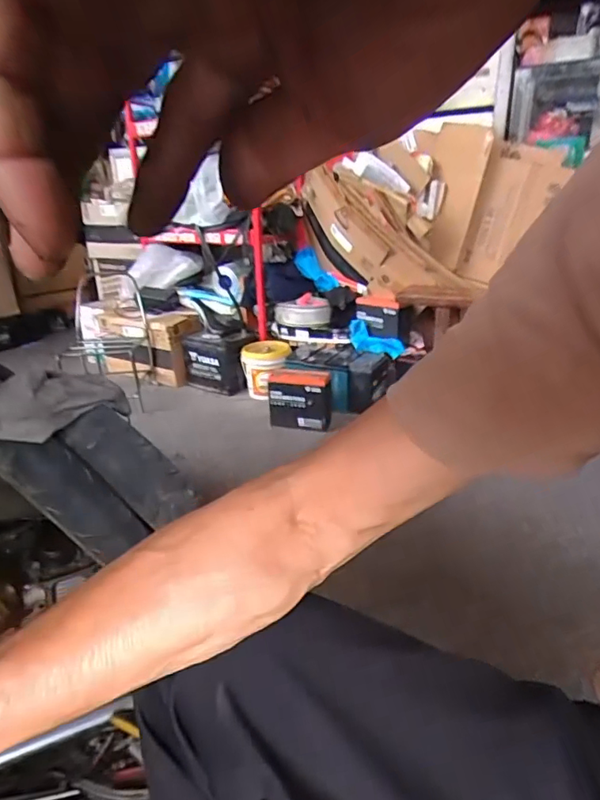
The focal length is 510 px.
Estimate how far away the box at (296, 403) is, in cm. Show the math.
Edge pixels: (298, 368), (298, 429)
Physical size ≈ 18.7 cm
Size in the image = 429 - 368 = 61 px
Depth = focal length · physical size / size in the image = 510 · 18.7 / 61 = 156.3 cm
